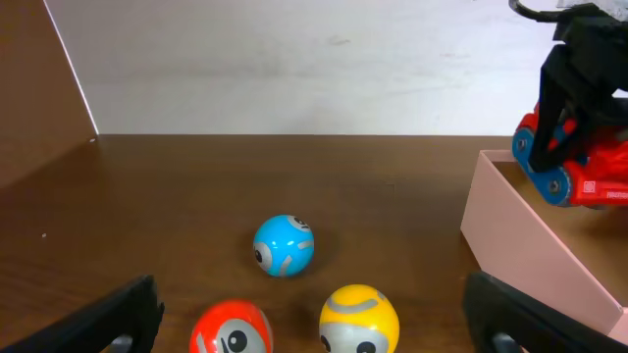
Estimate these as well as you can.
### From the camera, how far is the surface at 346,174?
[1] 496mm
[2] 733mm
[1]

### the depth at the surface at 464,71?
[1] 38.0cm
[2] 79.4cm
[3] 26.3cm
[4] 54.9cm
[4]

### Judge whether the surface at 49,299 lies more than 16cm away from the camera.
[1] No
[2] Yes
[2]

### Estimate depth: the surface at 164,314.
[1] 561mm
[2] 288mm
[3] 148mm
[2]

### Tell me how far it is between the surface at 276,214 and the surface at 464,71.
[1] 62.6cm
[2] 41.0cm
[2]

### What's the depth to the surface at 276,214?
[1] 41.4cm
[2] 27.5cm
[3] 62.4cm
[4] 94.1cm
[1]

